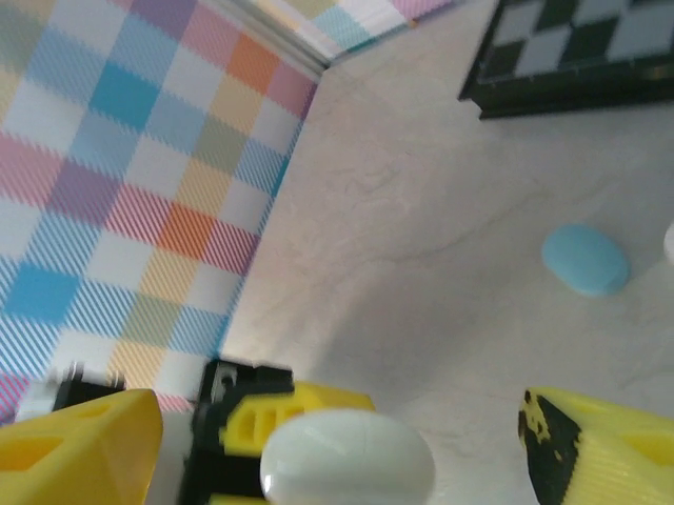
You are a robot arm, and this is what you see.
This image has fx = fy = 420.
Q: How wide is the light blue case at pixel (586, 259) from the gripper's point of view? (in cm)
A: 4.2
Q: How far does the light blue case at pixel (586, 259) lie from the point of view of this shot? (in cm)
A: 29.3
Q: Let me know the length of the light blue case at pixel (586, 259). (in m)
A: 0.060
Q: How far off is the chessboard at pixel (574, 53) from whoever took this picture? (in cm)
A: 33.7
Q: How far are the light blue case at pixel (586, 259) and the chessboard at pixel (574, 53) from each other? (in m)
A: 0.176
